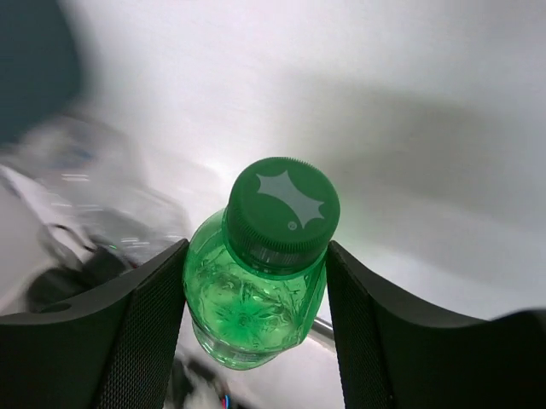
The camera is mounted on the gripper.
Estimate how far from the lens the green bottle near [252, 298] is. Measure in inches. Tell me briefly.
=> 4.2 inches.
